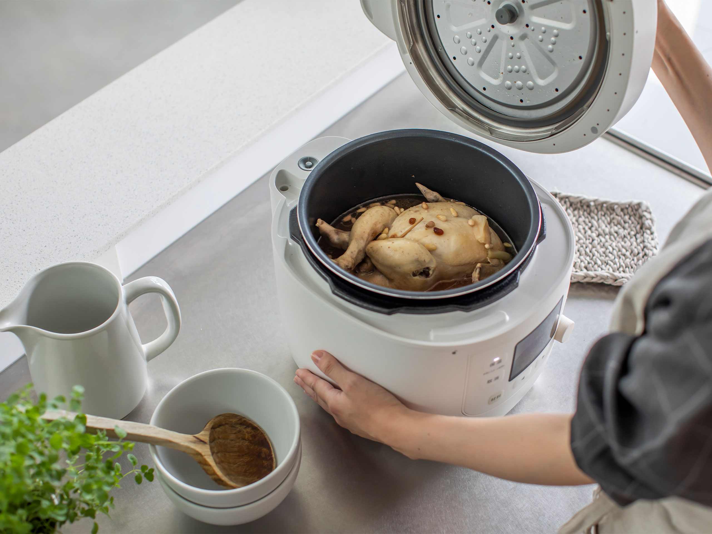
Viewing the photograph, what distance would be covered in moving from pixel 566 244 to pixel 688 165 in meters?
0.73

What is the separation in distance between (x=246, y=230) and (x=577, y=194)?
28.2 inches

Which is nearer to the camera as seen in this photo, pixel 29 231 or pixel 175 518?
pixel 175 518

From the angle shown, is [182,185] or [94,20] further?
[94,20]

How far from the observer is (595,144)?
134cm

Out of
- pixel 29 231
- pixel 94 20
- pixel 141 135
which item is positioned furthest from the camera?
pixel 94 20

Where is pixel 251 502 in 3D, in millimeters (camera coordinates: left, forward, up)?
(122, 645, -274)

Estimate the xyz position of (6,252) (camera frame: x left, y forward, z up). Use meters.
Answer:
(0.60, 0.94, 0.02)

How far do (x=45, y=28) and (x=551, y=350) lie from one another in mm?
1907

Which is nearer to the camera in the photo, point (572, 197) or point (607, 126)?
point (607, 126)

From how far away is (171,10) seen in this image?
204cm

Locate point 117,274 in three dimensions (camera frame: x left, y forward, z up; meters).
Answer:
(0.46, 1.06, -0.01)

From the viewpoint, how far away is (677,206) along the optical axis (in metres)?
1.19

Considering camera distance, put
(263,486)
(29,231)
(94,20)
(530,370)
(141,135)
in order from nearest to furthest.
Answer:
1. (263,486)
2. (530,370)
3. (29,231)
4. (141,135)
5. (94,20)

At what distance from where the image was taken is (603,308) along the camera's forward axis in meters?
1.04

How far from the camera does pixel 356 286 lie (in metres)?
0.66

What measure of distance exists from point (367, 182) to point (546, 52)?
33 cm

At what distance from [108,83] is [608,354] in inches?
64.2

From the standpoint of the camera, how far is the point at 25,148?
3.72 ft

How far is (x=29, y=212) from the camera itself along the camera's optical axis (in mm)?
1011

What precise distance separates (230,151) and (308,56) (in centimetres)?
37

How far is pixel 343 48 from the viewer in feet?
4.46

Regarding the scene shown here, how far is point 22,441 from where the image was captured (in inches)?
18.7
